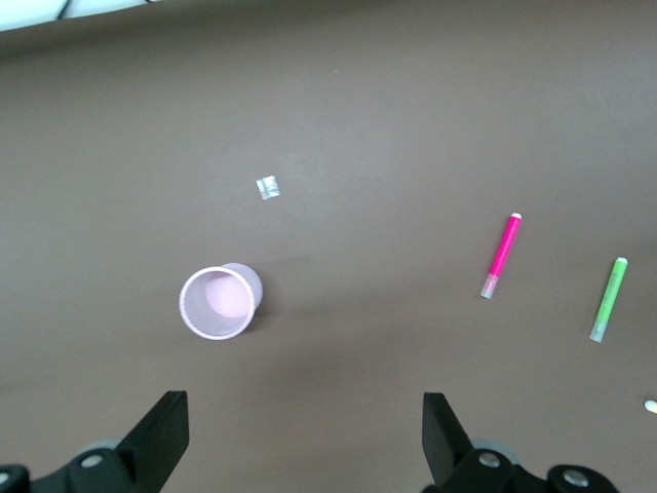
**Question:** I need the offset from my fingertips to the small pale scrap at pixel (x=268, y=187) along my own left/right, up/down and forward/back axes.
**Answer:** Relative to the jaws and in their own frame, the small pale scrap at pixel (x=268, y=187) is 3.1 inches to the left, 4.6 inches up and 16.1 inches forward.

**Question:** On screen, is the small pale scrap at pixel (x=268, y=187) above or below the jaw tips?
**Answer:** In the camera image, the small pale scrap at pixel (x=268, y=187) is above the jaw tips.

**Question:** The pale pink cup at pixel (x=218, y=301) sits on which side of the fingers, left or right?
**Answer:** With the gripper as reference, the pale pink cup at pixel (x=218, y=301) sits to the left.

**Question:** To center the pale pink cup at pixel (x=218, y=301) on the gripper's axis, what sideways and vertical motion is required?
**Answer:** The sideways and vertical offset from the gripper's axis to the pale pink cup at pixel (x=218, y=301) is 6.0 inches to the left and 1.8 inches down.

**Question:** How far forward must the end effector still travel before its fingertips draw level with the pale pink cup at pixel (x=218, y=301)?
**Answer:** Measured along the approach axis, the fingertips are short of the pale pink cup at pixel (x=218, y=301) by 15.7 inches.

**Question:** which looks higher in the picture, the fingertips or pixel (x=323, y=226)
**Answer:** In the picture, pixel (x=323, y=226) appears higher than the fingertips.

